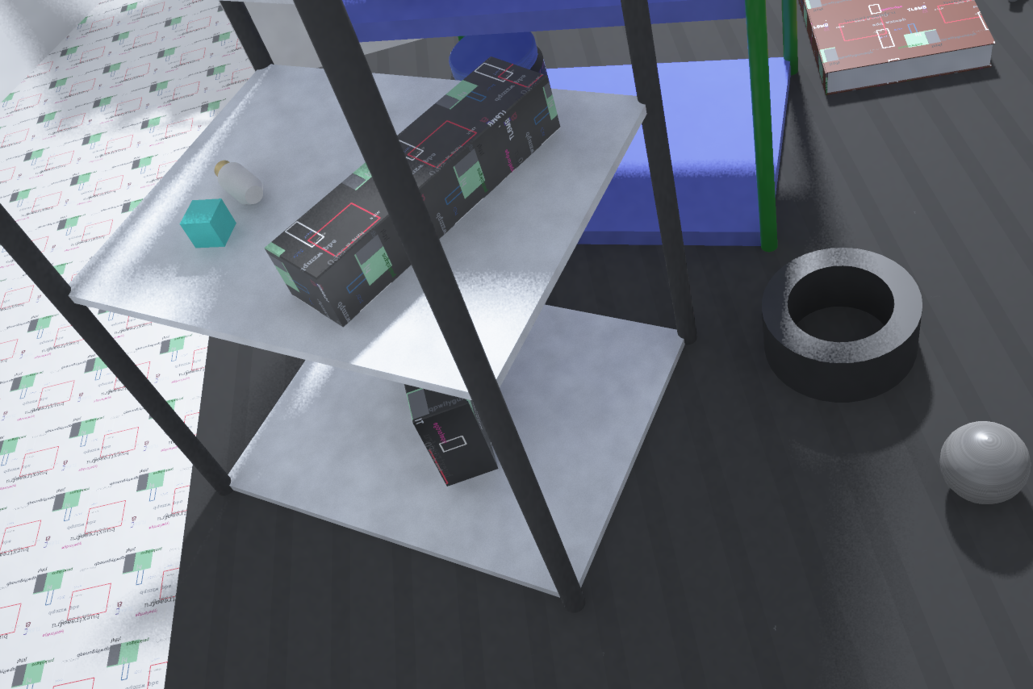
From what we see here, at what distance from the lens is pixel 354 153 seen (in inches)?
26.49

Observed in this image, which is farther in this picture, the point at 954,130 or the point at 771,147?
the point at 954,130

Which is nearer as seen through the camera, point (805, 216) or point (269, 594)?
point (269, 594)

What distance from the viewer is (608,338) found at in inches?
32.63

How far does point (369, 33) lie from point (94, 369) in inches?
60.08

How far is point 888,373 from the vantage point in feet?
2.386

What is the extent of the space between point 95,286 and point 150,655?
3.761ft

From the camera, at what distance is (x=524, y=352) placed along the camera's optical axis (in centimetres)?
84.0

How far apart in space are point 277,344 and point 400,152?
0.718 feet

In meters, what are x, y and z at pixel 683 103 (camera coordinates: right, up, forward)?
(0.165, 0.237, 0.984)

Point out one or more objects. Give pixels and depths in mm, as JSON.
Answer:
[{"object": "ball", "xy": [984, 462], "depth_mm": 635}]

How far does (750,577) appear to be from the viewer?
676 millimetres

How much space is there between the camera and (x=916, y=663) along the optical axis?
24.25 inches

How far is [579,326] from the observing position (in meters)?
0.844

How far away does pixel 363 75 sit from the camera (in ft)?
1.179

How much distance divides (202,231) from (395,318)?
6.22 inches

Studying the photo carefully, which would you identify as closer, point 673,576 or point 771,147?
point 673,576

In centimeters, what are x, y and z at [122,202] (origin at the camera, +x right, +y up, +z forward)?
(-96.2, 34.8, 243.7)
